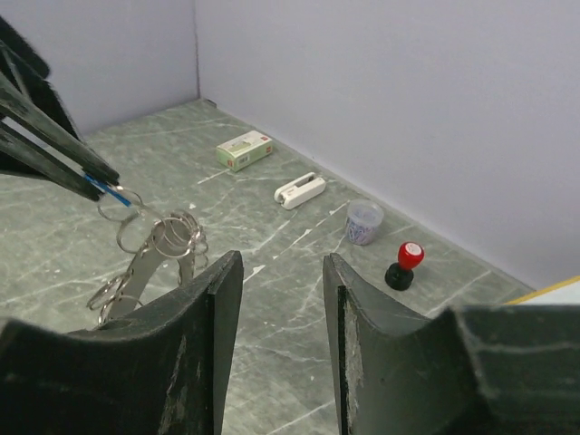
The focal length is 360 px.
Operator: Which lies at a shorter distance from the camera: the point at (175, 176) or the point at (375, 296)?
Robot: point at (375, 296)
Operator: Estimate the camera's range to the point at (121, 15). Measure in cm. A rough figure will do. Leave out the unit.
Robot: 70
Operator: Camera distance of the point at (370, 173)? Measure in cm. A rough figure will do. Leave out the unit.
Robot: 72
